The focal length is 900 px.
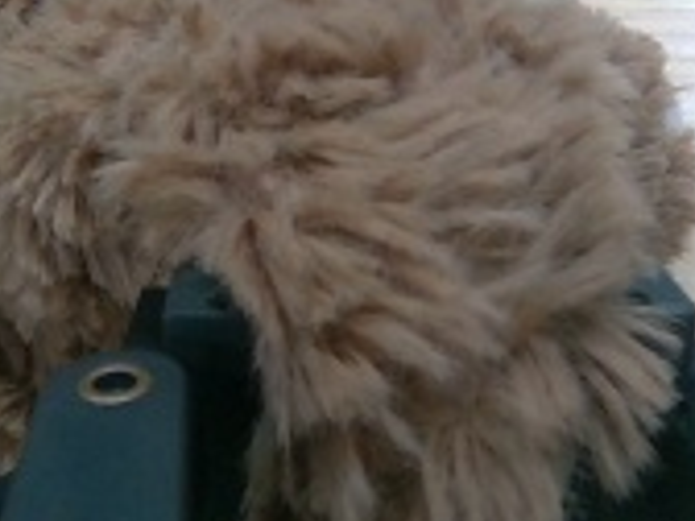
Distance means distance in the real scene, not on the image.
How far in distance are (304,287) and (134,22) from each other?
39 millimetres

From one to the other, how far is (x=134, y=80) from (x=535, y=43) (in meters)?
0.04

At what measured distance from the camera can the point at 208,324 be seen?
0.250ft

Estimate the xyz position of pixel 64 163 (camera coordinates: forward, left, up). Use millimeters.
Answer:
(93, 30, 10)

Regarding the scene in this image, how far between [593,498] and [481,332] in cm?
1.8

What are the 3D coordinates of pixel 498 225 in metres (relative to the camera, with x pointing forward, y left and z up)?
(0.079, -0.013, 0.003)

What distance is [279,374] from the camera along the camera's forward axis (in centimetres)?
7.5

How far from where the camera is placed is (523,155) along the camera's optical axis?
0.08 meters

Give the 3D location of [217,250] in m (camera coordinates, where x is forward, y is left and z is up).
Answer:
(0.079, 0.011, 0.001)

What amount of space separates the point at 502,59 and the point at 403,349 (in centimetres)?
3.3

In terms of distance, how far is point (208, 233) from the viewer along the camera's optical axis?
0.08 m

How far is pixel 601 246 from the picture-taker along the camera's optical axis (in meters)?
0.08

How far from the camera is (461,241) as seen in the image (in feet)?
0.26

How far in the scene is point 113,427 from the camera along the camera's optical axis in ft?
0.22

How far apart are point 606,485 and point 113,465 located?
4.2cm

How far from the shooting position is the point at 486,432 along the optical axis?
76 millimetres

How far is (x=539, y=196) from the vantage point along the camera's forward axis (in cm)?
8.1
